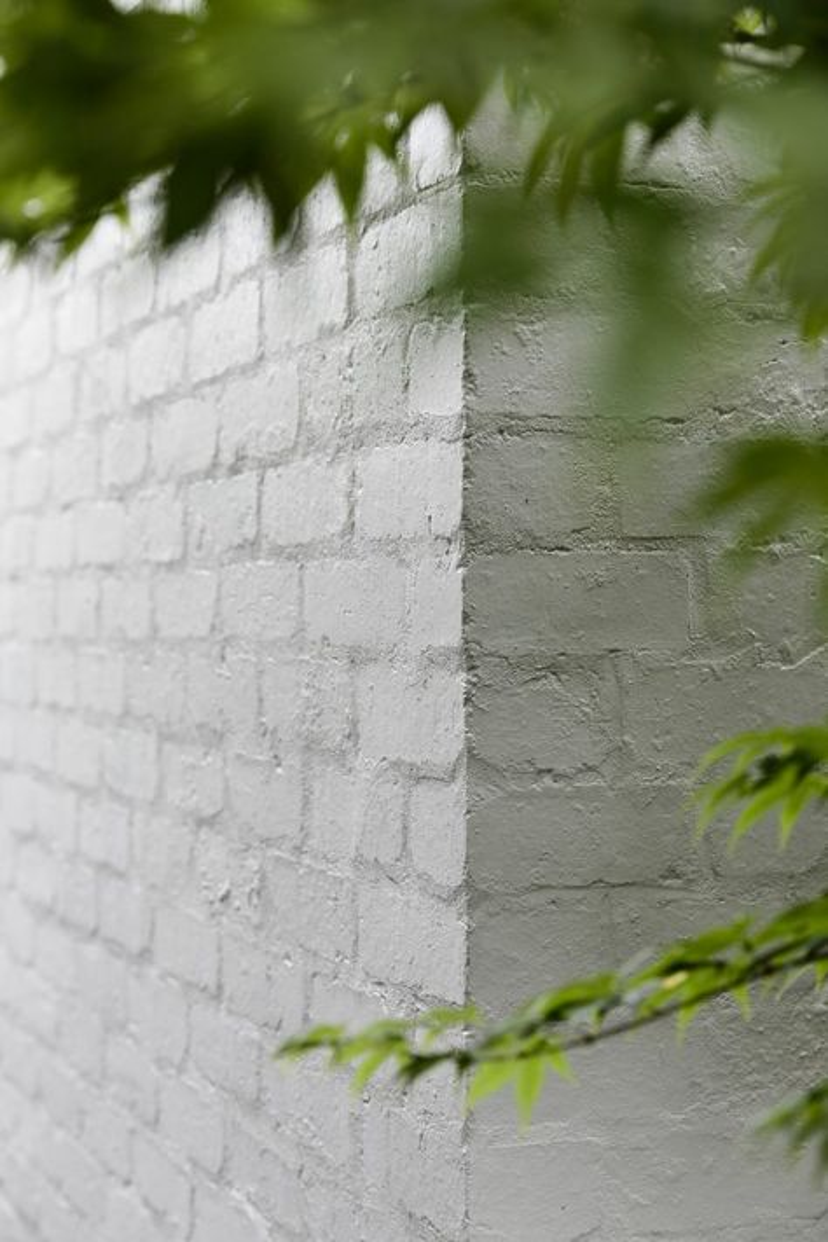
[request] distance from the surface at 287,820 to the brick seen at 579,601? Tell me briefly.
[reply] Somewhere around 0.50 m.
[request] Distance of the brick seen at 579,601 from the lens? Tell me briefly.
[reply] Approximately 2.42 m.
[request] Distance from camera to the surface at 184,902: does it exceed 4.4 m? Answer yes or no.
[reply] no
[request] Say how far the surface at 72,25 is from the surface at 385,34. Tell me briefly.
[reply] Approximately 0.13 m.
[request] Is the surface at 287,820 at a shallower depth than the surface at 72,25? Answer yes or no.
[reply] no
